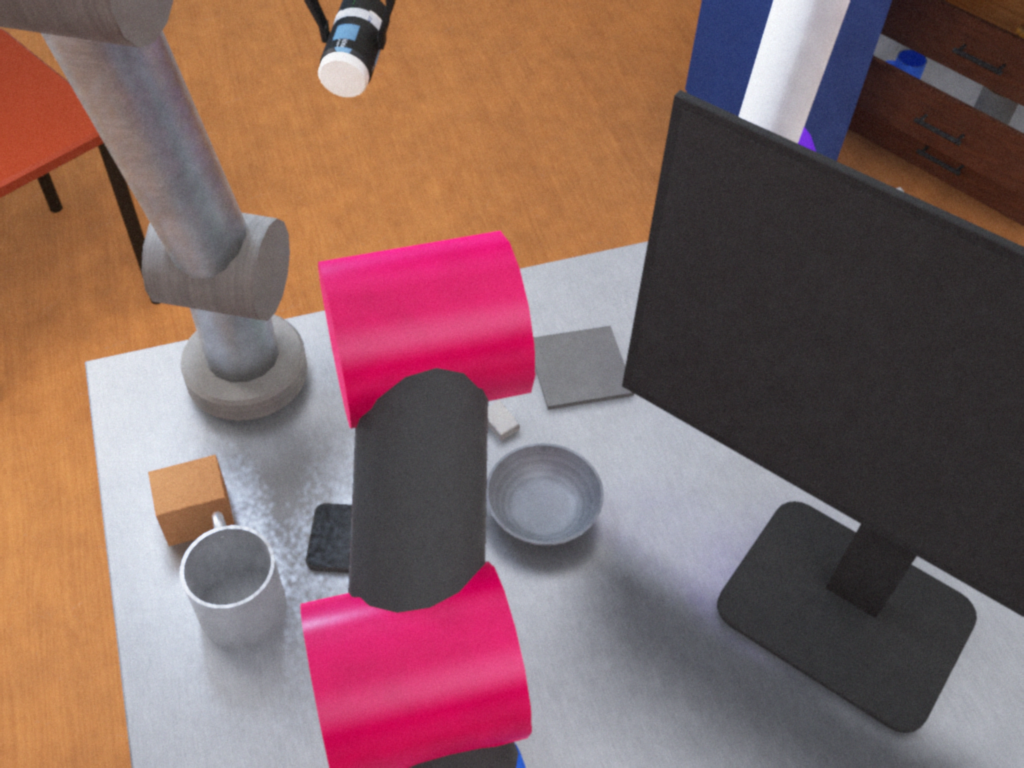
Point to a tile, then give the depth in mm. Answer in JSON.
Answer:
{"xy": [579, 367], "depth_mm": 1275}

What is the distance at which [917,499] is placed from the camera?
925 mm

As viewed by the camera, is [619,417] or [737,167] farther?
[619,417]

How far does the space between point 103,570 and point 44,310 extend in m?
0.645

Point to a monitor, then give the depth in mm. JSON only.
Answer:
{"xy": [842, 399], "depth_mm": 902}

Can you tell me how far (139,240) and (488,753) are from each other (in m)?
1.797

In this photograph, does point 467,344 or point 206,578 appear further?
point 206,578

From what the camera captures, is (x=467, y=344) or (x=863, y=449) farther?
(x=863, y=449)

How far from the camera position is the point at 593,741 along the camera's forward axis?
3.333 feet

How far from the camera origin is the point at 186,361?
48.29 inches

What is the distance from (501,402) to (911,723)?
53.2 centimetres

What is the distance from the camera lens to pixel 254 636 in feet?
3.448

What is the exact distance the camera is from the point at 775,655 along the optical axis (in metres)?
1.070

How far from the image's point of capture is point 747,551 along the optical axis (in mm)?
1142

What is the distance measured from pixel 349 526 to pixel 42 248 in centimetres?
156.8

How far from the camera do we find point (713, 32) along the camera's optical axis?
2.560 m

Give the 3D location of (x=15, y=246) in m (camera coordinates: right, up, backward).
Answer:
(-1.070, 0.296, -2.383)

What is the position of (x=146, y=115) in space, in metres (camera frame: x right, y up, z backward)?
(-0.281, 0.206, -0.849)

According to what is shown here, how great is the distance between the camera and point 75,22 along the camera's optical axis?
72.8 cm
